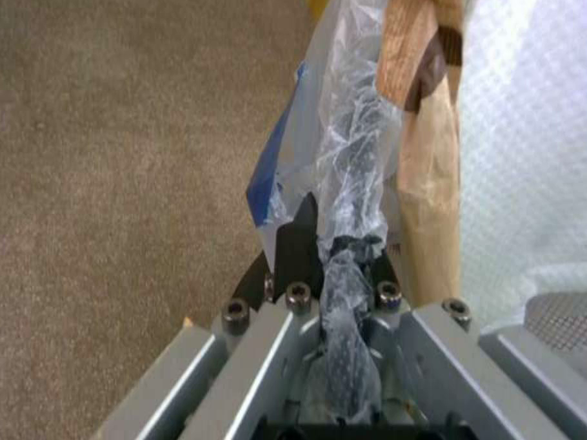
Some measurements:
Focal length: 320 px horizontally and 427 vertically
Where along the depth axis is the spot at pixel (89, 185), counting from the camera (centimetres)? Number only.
38.2
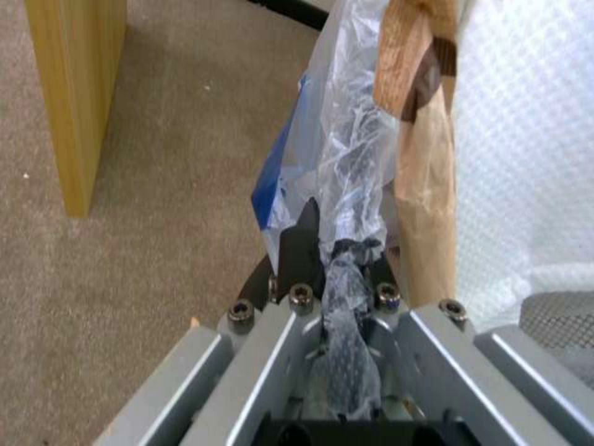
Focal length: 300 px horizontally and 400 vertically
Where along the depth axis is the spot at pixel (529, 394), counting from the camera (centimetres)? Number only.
7.1
